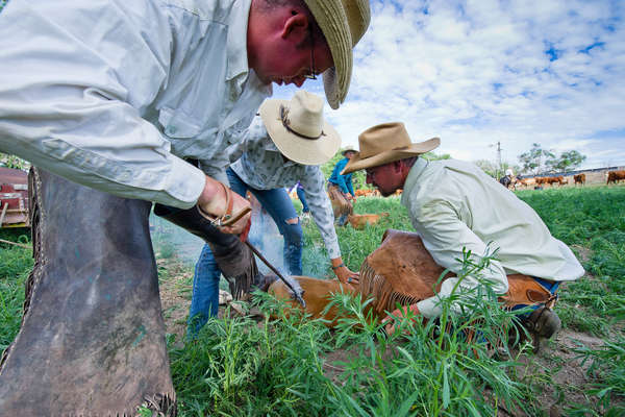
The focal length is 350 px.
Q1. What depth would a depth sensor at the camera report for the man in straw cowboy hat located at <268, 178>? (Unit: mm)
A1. 1569 mm from the camera.

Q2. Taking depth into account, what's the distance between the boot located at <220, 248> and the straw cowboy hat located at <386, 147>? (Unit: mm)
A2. I'd say 668 mm.

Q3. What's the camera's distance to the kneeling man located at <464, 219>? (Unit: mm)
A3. Looks like 1092 mm.

